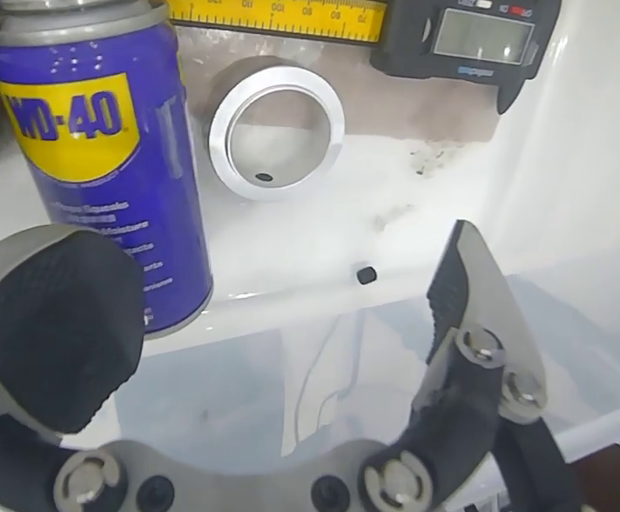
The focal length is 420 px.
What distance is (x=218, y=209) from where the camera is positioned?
0.159m

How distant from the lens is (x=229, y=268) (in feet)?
0.582

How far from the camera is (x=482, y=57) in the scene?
149 millimetres

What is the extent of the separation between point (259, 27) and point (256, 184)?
0.183 ft

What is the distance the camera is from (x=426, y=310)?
9.11 inches

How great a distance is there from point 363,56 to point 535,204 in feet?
0.458

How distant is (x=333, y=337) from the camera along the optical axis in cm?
21.6

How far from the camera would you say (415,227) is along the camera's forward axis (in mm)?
208

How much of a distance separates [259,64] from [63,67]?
7.4 centimetres

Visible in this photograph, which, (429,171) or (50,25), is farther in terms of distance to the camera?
(429,171)

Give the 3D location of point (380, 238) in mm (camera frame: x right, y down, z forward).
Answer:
(32, -9, 202)

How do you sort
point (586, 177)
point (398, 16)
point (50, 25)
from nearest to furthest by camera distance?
1. point (50, 25)
2. point (398, 16)
3. point (586, 177)

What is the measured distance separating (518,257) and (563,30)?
0.123m

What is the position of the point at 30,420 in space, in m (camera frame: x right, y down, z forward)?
(-0.051, 0.031, 0.073)

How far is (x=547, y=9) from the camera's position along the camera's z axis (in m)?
0.152

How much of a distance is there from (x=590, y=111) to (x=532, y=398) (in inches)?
7.25

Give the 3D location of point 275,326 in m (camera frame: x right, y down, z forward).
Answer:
(-0.017, 0.034, 0.207)

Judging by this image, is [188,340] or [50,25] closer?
[50,25]

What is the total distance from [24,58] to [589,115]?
24.2 centimetres

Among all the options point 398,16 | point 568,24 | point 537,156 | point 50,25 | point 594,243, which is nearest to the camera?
point 50,25

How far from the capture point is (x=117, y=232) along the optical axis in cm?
9.6

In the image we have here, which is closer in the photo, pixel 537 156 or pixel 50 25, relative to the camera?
pixel 50 25

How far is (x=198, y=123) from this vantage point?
0.136 m
